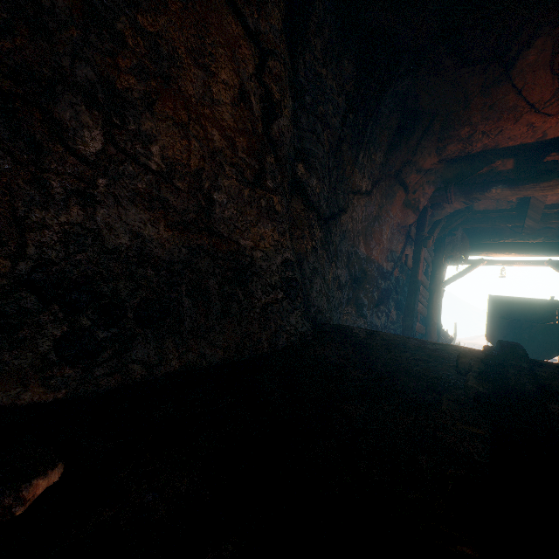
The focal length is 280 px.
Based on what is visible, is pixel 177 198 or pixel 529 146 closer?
pixel 177 198

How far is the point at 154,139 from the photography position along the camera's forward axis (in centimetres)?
201

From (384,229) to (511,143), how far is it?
2.75 metres

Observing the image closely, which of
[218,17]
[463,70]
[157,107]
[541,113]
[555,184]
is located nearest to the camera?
[157,107]

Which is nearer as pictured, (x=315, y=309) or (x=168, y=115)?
(x=168, y=115)

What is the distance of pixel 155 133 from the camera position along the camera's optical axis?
6.59 ft

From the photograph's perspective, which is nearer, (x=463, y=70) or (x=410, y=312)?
(x=463, y=70)

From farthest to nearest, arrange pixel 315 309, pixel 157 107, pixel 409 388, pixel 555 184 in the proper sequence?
1. pixel 555 184
2. pixel 315 309
3. pixel 157 107
4. pixel 409 388

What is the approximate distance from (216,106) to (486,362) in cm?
252

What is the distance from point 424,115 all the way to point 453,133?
649 millimetres

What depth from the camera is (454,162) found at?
238 inches

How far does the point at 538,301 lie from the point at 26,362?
6.29 meters

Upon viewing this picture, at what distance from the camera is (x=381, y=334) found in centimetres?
262

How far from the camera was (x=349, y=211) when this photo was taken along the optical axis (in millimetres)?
4727

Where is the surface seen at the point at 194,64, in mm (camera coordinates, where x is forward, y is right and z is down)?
(2123, -647, -1635)

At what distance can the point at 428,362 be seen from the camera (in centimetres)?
193

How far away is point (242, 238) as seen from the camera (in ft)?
7.75

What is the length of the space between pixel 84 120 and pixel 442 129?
227 inches

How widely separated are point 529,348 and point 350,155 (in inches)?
163

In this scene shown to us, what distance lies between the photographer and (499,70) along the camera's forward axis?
4.09 m

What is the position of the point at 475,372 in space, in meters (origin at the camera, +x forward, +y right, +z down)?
(1.32, 0.92, 0.44)

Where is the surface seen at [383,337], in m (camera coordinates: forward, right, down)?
(2.50, 0.93, 0.52)

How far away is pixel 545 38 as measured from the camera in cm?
357
